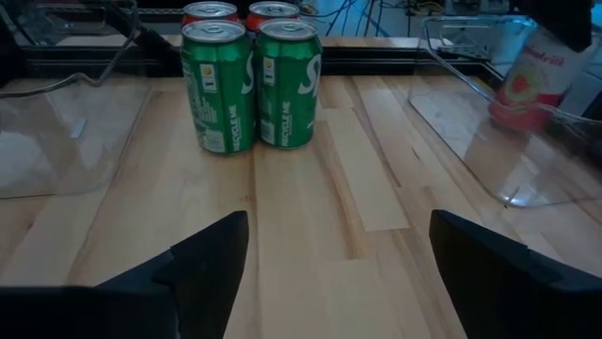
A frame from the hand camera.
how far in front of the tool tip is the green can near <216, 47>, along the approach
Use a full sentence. The axial distance from the jaws to the green can near <216, 47> is 0.178 meters.
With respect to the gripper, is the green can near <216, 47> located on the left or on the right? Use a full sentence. Relative to the gripper, the green can near <216, 47> is on the left.
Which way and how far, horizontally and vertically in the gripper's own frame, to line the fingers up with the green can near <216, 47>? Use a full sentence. The in-plane displacement from the gripper axis to the green can near <216, 47> amounts to 0.083 meters left and 0.063 meters up.
